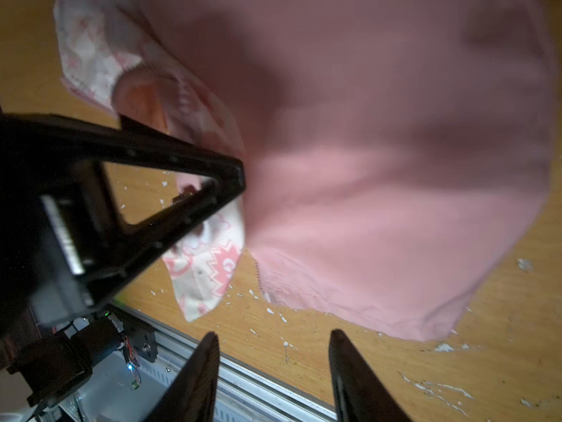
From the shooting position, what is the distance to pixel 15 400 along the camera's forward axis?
0.301 metres

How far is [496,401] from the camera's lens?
0.206 metres

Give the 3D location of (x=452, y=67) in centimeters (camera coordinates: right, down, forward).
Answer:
(9.0, -7.1, 12.9)

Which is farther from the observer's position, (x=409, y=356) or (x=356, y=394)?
(x=409, y=356)

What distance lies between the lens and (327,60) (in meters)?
0.141

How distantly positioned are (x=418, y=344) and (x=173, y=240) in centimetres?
22.6

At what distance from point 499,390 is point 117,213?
29.8 centimetres

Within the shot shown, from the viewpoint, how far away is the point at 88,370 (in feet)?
1.227

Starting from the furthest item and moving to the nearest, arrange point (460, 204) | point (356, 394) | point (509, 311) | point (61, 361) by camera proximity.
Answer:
1. point (61, 361)
2. point (509, 311)
3. point (460, 204)
4. point (356, 394)

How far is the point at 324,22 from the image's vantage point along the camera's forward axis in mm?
136

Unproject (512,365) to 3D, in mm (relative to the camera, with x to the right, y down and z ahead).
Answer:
(177, 111, 193)

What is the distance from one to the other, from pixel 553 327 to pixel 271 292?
22.1 cm

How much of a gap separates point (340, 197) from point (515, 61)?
106mm

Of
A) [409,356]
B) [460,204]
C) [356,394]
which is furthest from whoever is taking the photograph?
[409,356]

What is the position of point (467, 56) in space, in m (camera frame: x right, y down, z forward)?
(0.096, -0.075, 0.126)

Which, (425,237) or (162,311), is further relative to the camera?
(162,311)

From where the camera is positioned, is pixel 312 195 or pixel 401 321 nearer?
pixel 312 195

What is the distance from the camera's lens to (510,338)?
7.39 inches

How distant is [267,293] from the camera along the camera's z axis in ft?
0.896

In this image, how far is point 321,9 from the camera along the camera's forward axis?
0.440 feet

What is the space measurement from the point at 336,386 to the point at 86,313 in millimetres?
98

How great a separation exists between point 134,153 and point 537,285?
0.254m

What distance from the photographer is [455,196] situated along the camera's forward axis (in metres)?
0.148
